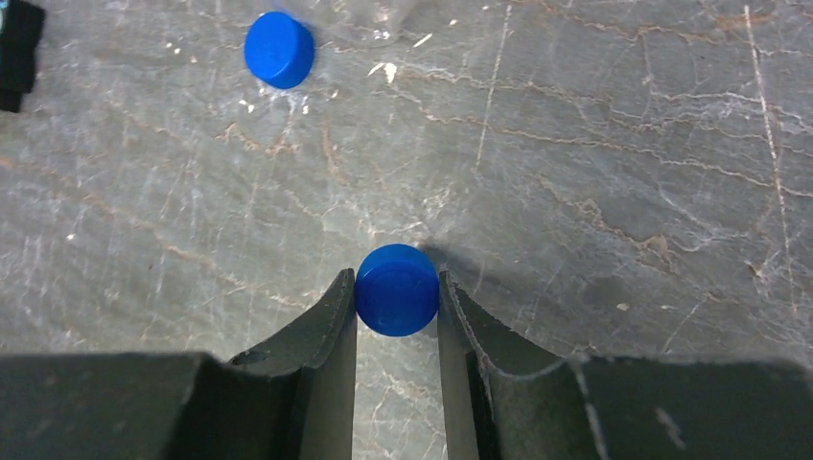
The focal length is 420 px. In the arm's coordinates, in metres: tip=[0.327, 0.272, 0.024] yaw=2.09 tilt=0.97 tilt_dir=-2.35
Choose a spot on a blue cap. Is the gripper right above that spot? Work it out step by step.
Blue cap: at (280, 48)
Spot straight below the gripper: (400, 277)
Gap right in the image ≈ -0.055 m
Gap up in the image ≈ 0.094 m
Image right, in the arm's axes = (cos(yaw), sin(yaw)) = (cos(2.09), sin(2.09)) = (-0.496, 0.868)
Image up, in the arm's axes = (-sin(yaw), cos(yaw)) = (-0.868, -0.496)
Move = gap right · image right + gap up · image up = -0.055 · (-0.496, 0.868) + 0.094 · (-0.868, -0.496) = (-0.054, -0.094) m
Goal = tip + move = (0.327, 0.272) + (-0.054, -0.094) = (0.273, 0.178) m
Length of the move = √((-0.054)² + (-0.094)²) = 0.108 m
Lined up (within 0.02 m)? 0.108 ≥ 0.02, so no
